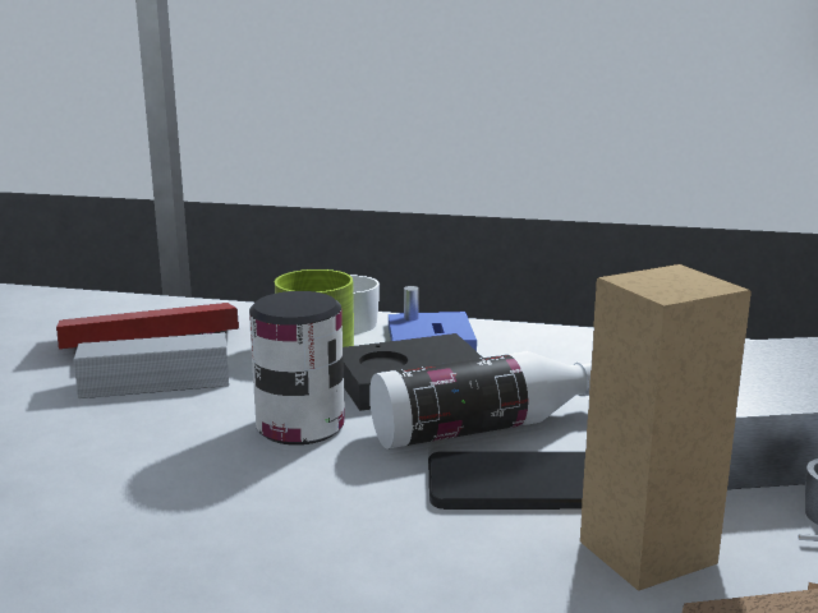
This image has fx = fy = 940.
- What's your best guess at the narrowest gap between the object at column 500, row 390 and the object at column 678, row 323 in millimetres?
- 142mm
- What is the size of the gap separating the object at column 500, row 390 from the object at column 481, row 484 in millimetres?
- 15mm
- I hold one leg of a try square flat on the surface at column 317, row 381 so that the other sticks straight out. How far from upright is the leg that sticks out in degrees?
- 90°
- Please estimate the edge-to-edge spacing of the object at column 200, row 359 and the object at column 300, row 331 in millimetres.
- 77mm
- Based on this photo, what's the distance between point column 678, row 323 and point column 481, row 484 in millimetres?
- 222mm
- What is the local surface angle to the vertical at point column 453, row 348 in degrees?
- 90°
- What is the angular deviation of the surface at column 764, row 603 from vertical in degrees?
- 67°
